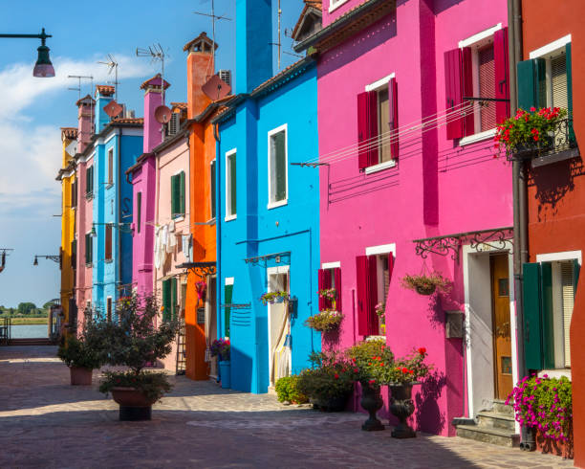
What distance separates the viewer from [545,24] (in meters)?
10.5

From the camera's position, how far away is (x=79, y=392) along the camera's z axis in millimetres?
20406

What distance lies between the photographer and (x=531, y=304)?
34.1 feet

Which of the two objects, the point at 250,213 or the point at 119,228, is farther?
the point at 119,228

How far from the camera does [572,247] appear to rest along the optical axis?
9.93 m

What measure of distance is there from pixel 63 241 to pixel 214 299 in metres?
27.8

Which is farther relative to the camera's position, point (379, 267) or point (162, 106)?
point (162, 106)

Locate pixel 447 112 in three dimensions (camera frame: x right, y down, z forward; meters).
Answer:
(2.26, -1.78, 12.45)

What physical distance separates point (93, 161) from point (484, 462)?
32784 millimetres

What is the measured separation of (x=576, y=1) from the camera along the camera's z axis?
9.91 m

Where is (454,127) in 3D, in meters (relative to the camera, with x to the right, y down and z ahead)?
(2.31, -1.52, 12.21)

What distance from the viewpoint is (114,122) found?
34.8 meters

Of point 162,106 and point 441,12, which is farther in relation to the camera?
point 162,106

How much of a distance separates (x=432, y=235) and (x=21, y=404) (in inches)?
387

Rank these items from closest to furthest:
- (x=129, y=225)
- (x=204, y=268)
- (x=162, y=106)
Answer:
(x=204, y=268) < (x=162, y=106) < (x=129, y=225)

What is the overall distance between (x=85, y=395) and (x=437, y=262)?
1050 cm

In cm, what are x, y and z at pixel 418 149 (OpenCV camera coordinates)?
(190, -128, 1292)

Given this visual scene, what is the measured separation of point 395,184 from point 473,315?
113 inches

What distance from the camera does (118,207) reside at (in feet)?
114

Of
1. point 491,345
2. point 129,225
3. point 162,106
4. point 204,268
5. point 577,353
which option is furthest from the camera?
point 129,225

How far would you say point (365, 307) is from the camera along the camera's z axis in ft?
47.7

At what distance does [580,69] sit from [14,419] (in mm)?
10741

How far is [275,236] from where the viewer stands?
61.9 feet
